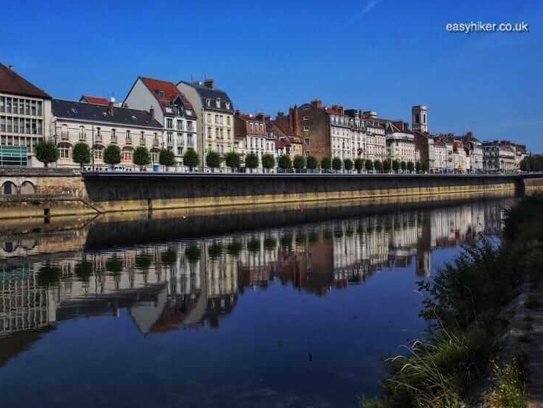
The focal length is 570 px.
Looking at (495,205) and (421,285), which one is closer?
(421,285)

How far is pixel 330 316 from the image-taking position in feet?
49.2

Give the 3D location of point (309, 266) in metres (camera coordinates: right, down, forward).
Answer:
(1.62, 2.66, 24.13)

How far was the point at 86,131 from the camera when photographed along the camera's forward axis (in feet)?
223

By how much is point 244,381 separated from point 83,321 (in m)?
6.63

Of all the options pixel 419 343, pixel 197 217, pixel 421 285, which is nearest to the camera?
pixel 419 343

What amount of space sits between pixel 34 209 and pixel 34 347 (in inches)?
1645

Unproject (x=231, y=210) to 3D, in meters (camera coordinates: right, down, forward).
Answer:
(-4.41, 0.74, 63.09)

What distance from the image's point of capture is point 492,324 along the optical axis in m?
9.28

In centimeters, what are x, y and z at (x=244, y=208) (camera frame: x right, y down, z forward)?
(-323, 52, 6731)

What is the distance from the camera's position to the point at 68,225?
45427 millimetres

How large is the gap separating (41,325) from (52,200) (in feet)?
133

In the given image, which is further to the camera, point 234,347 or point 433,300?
point 433,300

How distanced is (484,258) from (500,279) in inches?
61.5

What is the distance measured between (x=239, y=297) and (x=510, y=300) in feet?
28.9

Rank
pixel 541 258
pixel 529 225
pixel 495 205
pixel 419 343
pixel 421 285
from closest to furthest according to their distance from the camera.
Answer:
pixel 419 343 → pixel 421 285 → pixel 541 258 → pixel 529 225 → pixel 495 205

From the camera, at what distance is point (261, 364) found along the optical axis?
11.3 metres

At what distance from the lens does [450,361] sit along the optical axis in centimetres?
765

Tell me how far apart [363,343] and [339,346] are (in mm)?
550

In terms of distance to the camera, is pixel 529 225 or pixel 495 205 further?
pixel 495 205

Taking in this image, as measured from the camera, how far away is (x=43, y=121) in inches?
2541

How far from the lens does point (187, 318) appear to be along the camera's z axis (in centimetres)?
1525

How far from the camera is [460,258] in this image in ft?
45.6
